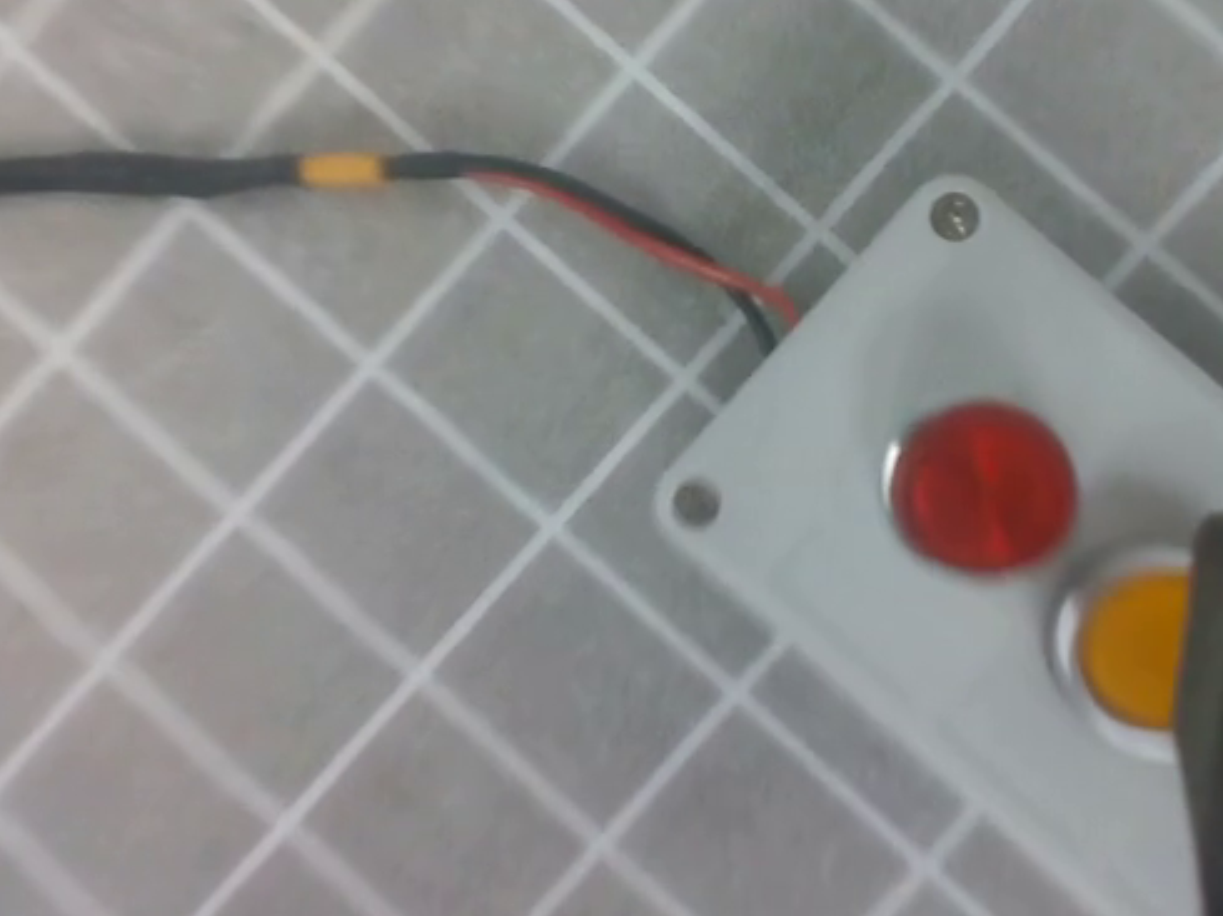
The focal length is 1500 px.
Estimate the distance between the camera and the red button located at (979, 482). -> Judging by eye, the red button located at (979, 482) is 8.3 in from the camera.
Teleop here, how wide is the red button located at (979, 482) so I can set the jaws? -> The red button located at (979, 482) measures 1.0 in across.
